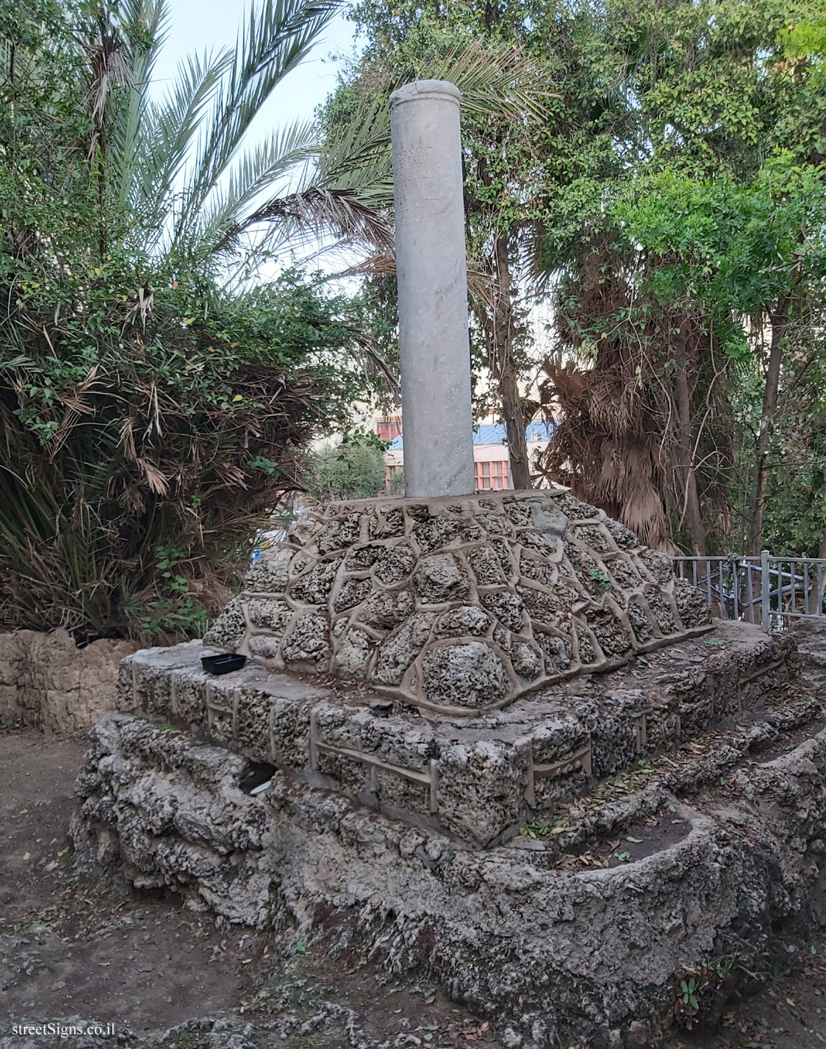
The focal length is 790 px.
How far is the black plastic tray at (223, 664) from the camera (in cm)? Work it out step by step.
Endpoints: (202, 667), (246, 659)
Physical size ≈ 22.3 cm
Size in the image = √((246 − 202)² + (667 − 659)²) = 45 px
Distance from the camera = focal length × physical size / size in the image = 790 × 22.3 / 45 = 391.5 cm
